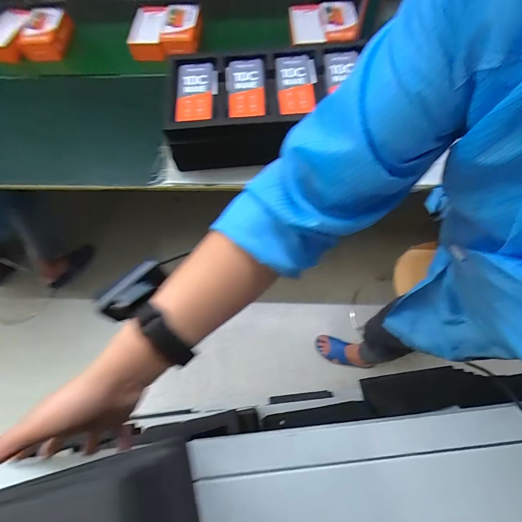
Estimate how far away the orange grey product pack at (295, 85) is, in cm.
67.9
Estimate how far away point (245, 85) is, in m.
0.69
